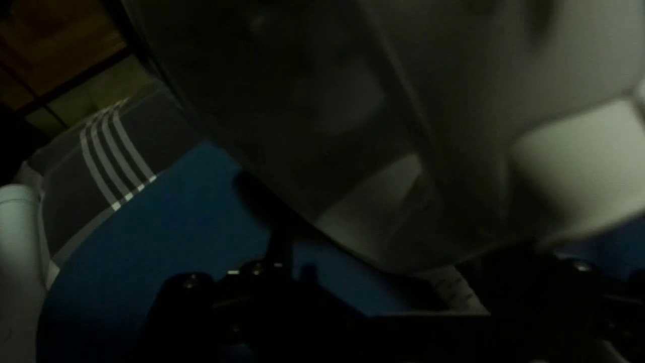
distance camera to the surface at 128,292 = 20.7 centimetres.
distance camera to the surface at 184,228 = 22.0 centimetres.
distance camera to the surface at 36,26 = 123.0 centimetres.
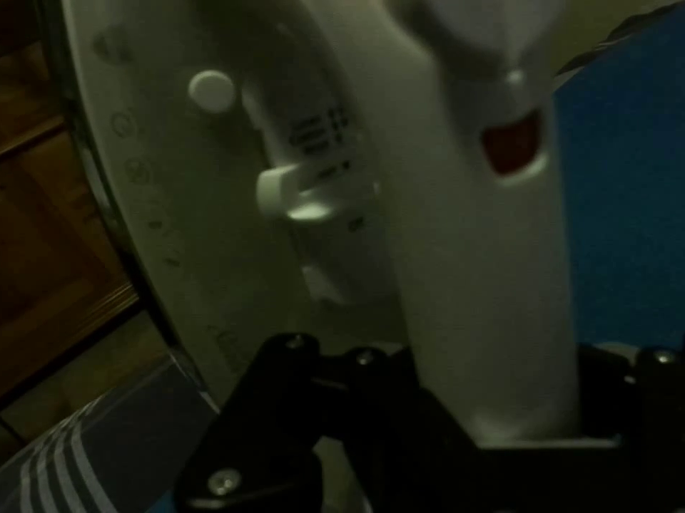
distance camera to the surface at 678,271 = 21.6 centimetres.
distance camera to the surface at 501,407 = 9.1 centimetres.
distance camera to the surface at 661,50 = 35.2 centimetres.
